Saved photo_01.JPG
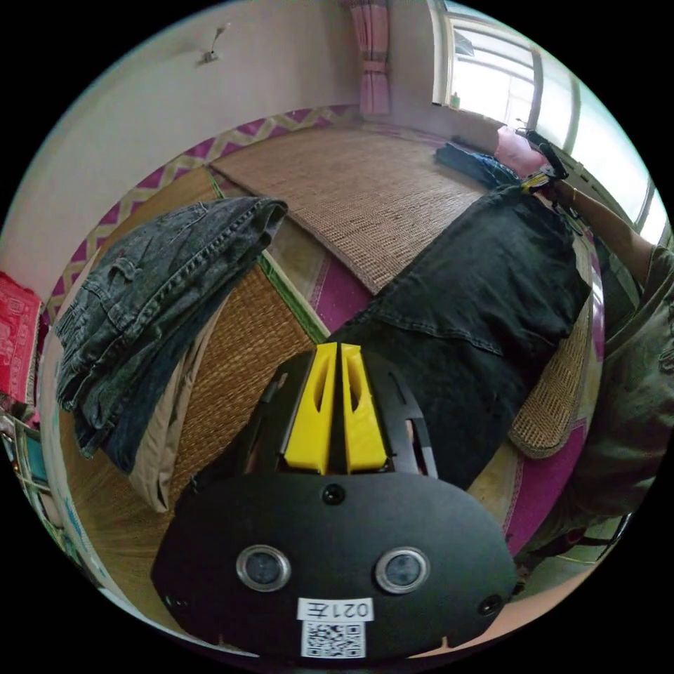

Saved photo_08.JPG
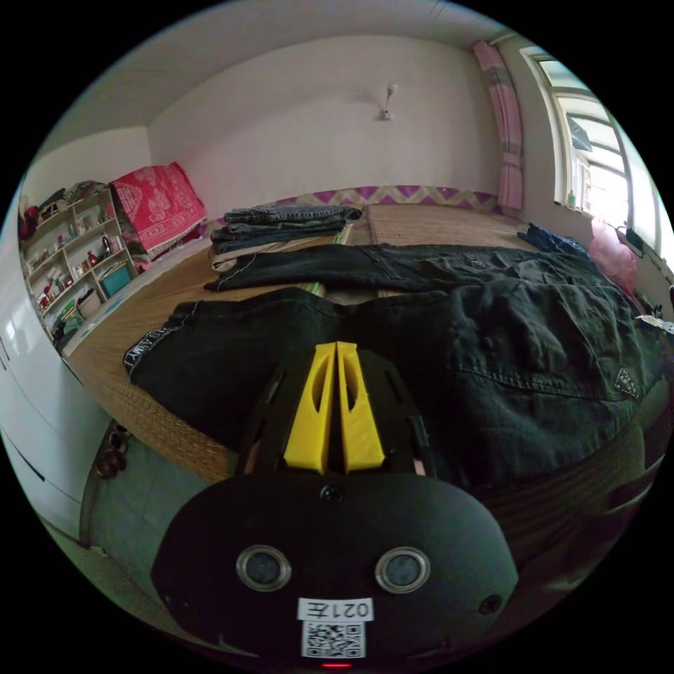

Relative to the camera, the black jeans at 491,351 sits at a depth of 156 millimetres.
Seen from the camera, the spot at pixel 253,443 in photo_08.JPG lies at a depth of 65 millimetres.
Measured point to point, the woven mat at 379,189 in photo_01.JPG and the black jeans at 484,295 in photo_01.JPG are 352 millimetres apart.
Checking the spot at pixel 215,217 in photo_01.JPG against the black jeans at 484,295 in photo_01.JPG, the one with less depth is the spot at pixel 215,217 in photo_01.JPG.
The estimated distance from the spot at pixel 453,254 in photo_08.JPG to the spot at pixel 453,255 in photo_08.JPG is 12 millimetres.
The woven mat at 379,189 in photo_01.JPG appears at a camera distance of 390 millimetres.
